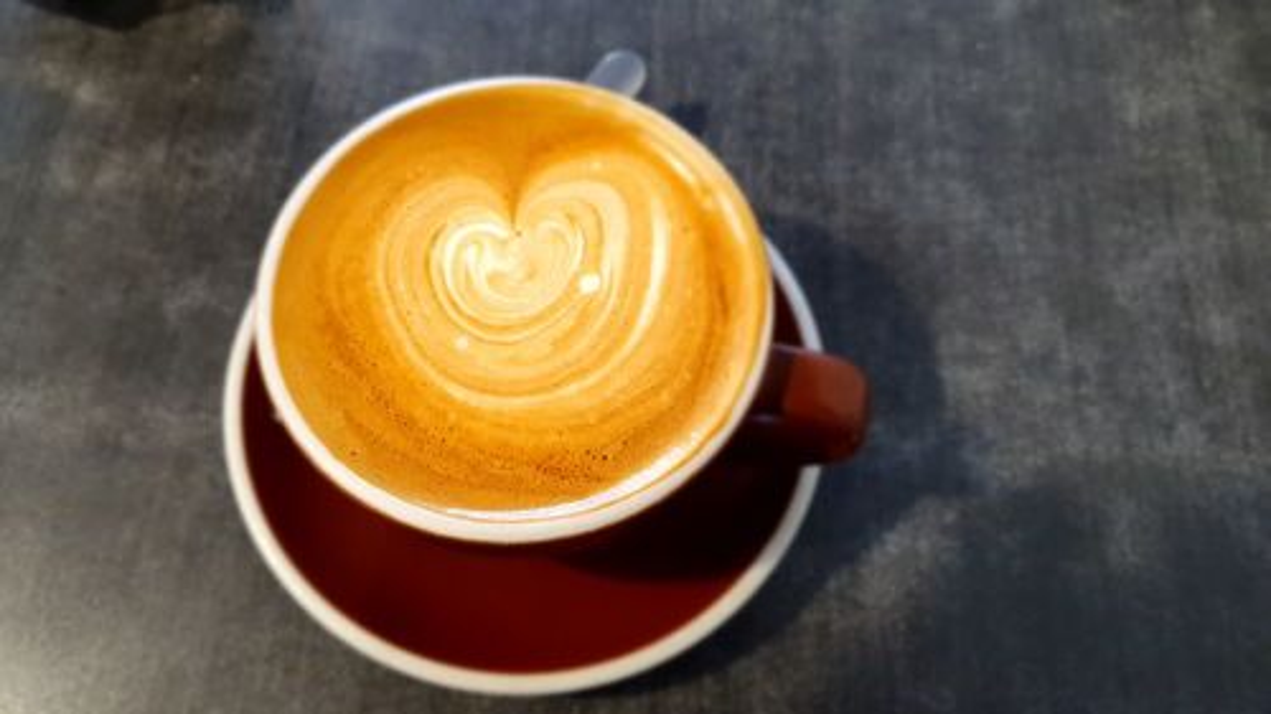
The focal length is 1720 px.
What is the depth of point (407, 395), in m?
0.34
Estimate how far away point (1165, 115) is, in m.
0.43
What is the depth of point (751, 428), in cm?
33.8
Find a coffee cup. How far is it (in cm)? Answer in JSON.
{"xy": [530, 316], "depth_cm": 34.3}
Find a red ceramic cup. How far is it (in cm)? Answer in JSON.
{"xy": [763, 407], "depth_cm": 33.8}
